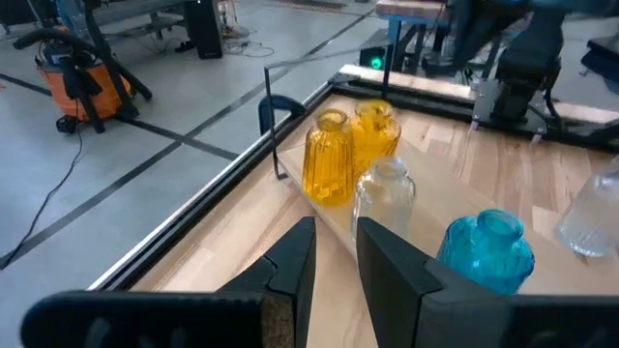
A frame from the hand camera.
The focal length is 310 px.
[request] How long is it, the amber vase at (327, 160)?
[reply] The object referred to as the amber vase at (327, 160) is roughly 11.6 cm long.
